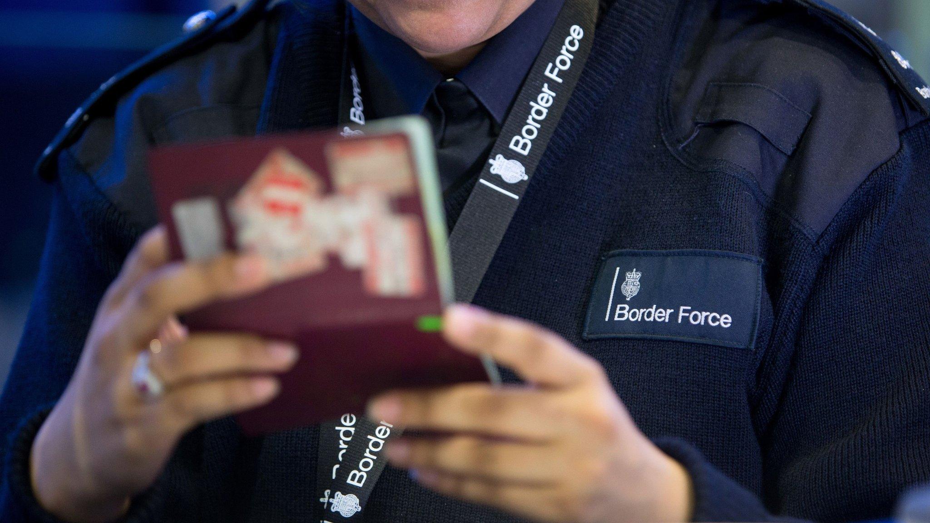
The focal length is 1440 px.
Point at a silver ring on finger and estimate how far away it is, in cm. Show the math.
Position in the image: (146, 378)
Opposite edges: (140, 352), (152, 399)
Apparent size = √((152 - 140)² + (399 - 352)²) = 49 px
Real size ≈ 2.1 cm
Distance = focal length · real size / apparent size = 1440 · 2.1 / 49 = 61.7 cm
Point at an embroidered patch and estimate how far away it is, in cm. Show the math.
Position in the image: (677, 297)
Opposite edges: (591, 297), (761, 295)
Apparent size = √((761 - 591)² + (297 - 295)²) = 170 px
Real size ≈ 10.0 cm
Distance = focal length · real size / apparent size = 1440 · 10.0 / 170 = 84.7 cm
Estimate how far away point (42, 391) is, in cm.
90.6
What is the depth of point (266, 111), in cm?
93.7
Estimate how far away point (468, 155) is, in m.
0.900
